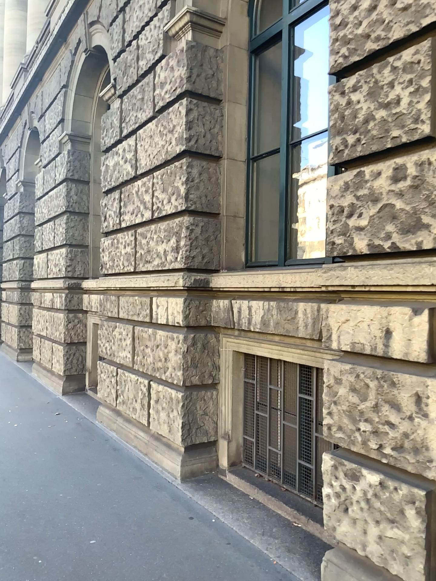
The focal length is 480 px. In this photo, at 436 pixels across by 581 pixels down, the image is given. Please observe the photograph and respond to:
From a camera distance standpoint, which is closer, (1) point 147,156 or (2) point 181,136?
(2) point 181,136

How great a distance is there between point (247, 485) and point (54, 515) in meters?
1.46

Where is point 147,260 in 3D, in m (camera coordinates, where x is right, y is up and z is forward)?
(-0.68, 0.23, 4.70)

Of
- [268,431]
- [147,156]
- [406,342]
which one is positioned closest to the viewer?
[406,342]

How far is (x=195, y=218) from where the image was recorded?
420cm

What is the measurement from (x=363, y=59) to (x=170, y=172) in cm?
233

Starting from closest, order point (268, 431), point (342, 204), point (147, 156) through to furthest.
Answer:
point (342, 204)
point (268, 431)
point (147, 156)

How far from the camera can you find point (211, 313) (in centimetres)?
415

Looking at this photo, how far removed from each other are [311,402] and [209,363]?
1.04 meters

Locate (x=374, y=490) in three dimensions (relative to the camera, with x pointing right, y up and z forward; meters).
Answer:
(0.77, -1.01, 2.34)

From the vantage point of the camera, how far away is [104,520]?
337cm

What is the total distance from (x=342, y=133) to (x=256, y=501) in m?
2.68

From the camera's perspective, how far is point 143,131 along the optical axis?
4918 mm

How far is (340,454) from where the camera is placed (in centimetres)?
256

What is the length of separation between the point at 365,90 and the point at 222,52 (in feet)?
7.45

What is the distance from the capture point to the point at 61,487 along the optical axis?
12.7 feet

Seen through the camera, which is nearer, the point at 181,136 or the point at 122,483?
the point at 122,483

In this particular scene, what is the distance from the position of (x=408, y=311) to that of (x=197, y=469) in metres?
2.64

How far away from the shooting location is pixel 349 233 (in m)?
2.53

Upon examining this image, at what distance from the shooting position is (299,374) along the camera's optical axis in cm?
359

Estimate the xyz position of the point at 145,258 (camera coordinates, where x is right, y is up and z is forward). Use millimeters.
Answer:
(-709, 251, 4730)

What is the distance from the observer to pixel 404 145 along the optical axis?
2.27 m
